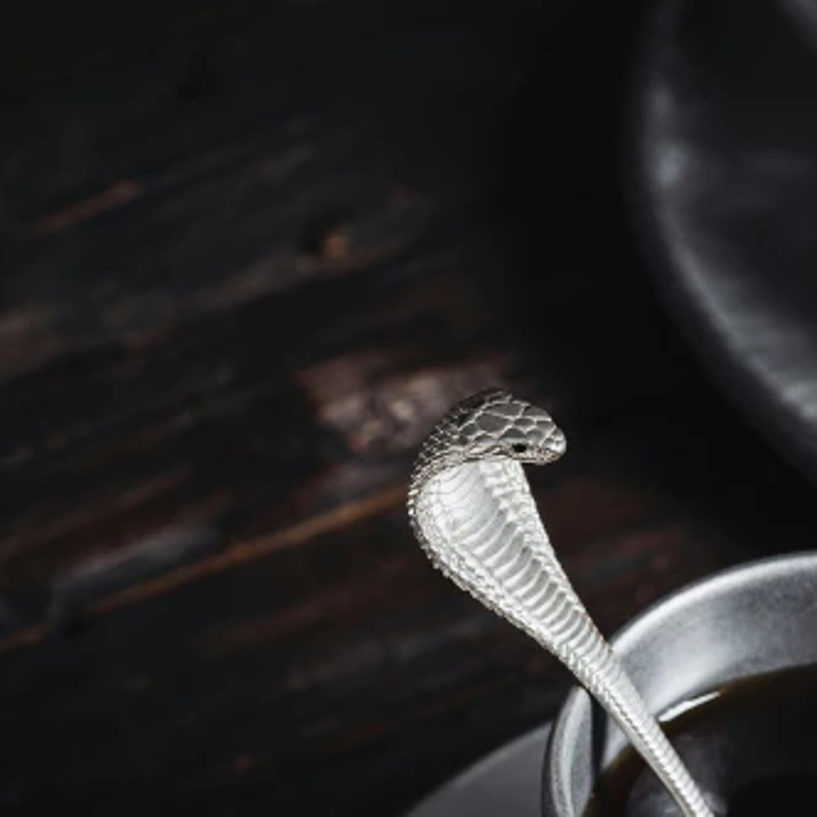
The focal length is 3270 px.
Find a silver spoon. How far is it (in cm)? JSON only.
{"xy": [532, 577], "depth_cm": 40.6}
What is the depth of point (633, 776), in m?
0.432
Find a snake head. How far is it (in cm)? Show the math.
Position in the image: (490, 434)
Edge pixels: (424, 444), (557, 426)
Apparent span = √((557 − 424)² + (444 − 426)²) = 134 px
Actual span ≈ 1.6 cm
Depth = focal length × actual span ÷ apparent span = 3270 × 1.6 ÷ 134 = 39.0 cm
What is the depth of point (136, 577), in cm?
57.2
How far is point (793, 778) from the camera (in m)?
0.443
